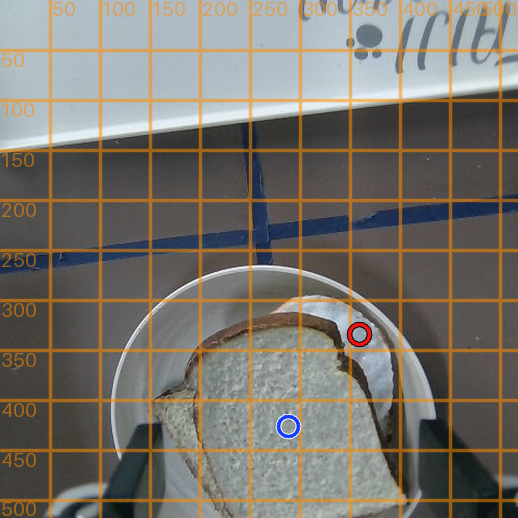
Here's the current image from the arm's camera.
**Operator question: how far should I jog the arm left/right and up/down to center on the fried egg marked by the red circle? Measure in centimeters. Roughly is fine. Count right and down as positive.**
(5, 0)

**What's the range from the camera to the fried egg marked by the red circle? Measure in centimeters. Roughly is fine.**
29

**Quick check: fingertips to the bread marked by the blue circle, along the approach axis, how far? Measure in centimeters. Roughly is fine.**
11

